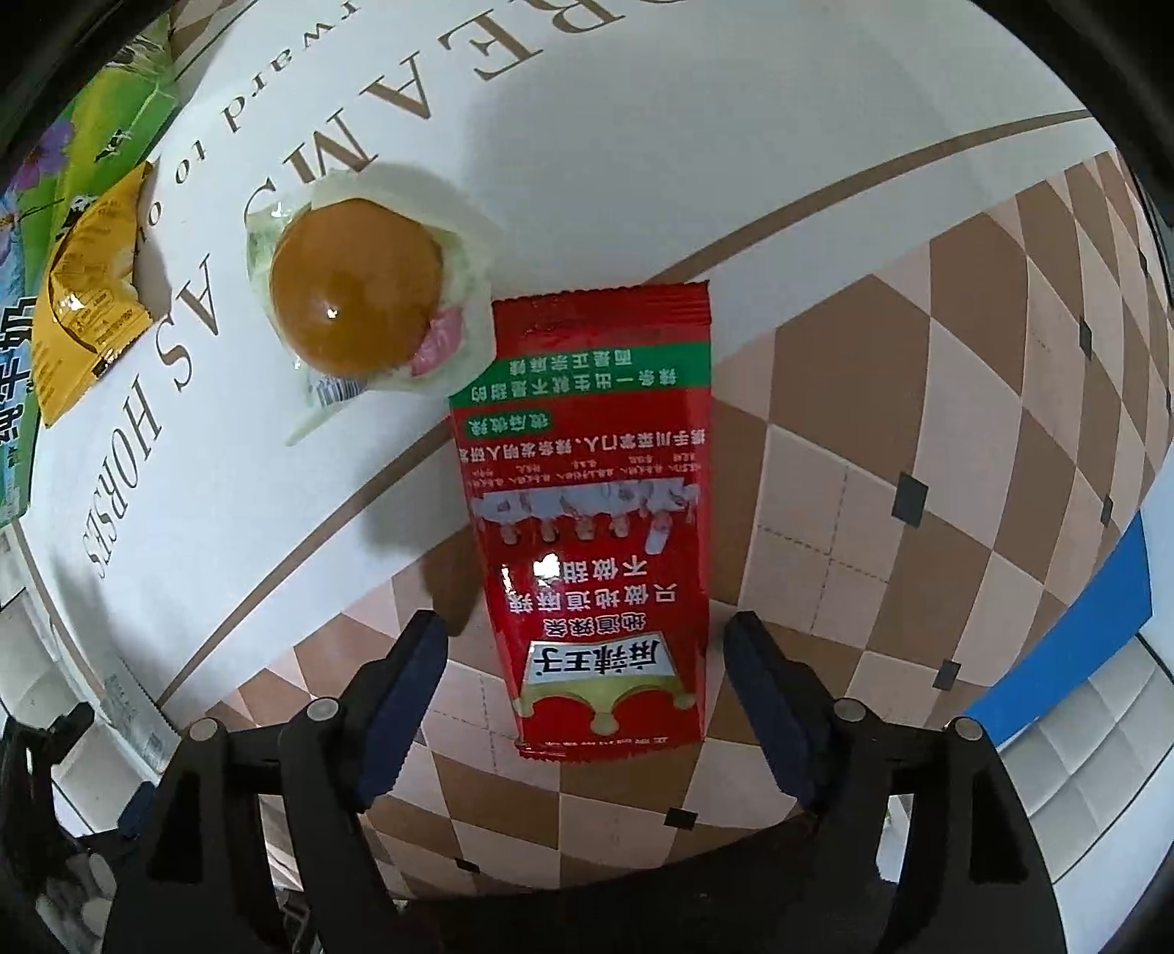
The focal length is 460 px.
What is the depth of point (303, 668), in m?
0.135
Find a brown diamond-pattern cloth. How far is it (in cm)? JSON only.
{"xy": [947, 372], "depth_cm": 9.4}
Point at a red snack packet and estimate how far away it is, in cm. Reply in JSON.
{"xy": [585, 428], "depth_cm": 9.8}
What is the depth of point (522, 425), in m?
0.098
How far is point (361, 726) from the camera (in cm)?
6.2
